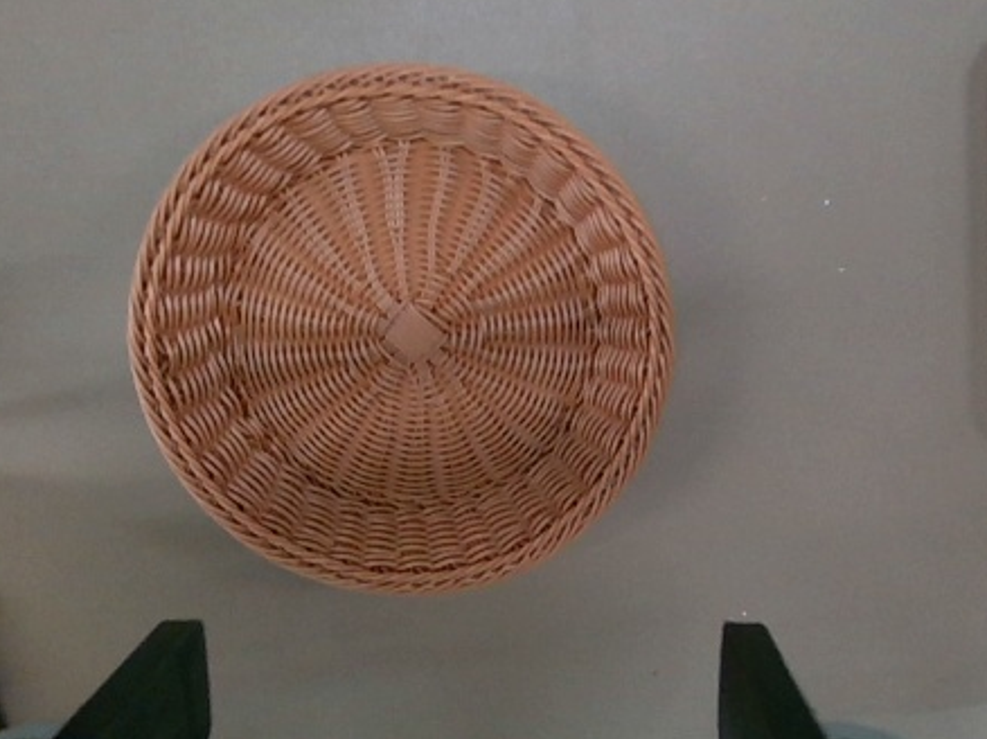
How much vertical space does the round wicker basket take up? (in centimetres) It's 5.9 cm tall.
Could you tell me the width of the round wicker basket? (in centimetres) It measures about 28.9 cm.
